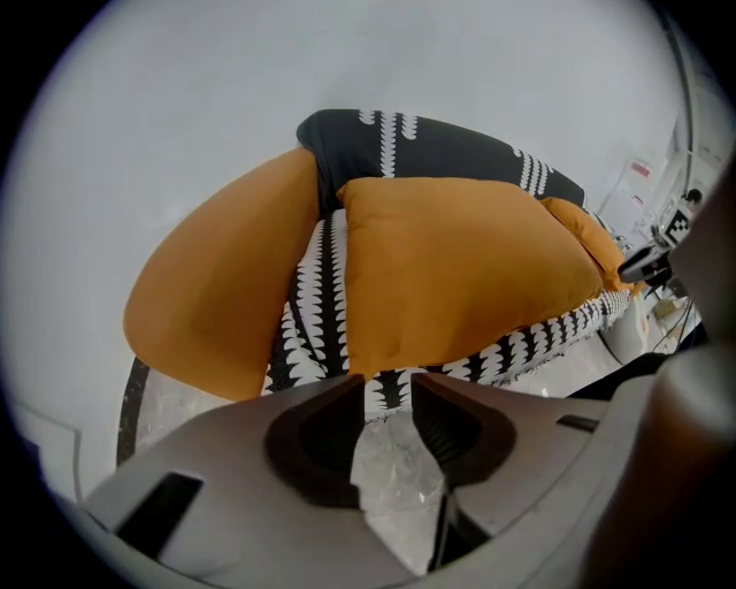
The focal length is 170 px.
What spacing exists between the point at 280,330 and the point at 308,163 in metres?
0.398

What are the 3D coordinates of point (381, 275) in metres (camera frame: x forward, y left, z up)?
(0.183, -0.005, 0.016)

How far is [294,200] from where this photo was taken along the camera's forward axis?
279 millimetres

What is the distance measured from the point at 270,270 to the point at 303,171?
0.265m

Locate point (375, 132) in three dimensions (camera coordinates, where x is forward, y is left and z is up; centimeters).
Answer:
(39.8, 0.3, 45.8)

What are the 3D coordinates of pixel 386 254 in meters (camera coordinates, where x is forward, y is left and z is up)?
(0.191, -0.012, 0.040)

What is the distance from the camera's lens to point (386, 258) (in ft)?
0.620

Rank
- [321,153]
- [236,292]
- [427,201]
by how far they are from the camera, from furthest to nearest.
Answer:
[321,153] > [427,201] > [236,292]

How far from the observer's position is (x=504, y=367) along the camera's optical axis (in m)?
0.244

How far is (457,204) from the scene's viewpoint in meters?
0.247

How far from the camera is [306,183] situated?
339mm

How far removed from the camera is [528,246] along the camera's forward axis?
19.4cm

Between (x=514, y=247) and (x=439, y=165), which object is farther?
(x=439, y=165)

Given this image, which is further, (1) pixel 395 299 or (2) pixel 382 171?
(2) pixel 382 171

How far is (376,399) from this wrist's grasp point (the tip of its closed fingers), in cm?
13.9

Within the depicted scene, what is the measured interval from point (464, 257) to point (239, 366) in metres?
0.263

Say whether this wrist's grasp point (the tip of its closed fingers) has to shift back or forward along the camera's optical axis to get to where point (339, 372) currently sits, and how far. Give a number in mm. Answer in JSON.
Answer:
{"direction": "forward", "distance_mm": 92}

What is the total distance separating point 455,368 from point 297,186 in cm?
41.9

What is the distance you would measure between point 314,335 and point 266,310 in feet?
0.237

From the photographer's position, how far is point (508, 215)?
23.2 centimetres

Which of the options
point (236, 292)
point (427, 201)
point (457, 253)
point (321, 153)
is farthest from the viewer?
point (321, 153)

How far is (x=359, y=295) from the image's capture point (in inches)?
7.39

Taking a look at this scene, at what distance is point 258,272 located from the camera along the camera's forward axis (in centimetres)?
17.4

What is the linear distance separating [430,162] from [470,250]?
1.487 feet

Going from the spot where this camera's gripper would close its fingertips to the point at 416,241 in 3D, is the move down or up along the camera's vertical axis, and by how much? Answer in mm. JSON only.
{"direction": "up", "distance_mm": 112}

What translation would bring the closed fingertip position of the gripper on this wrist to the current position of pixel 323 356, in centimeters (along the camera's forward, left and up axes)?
(10.4, 7.7, -3.3)

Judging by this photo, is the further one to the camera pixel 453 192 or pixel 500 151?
pixel 500 151
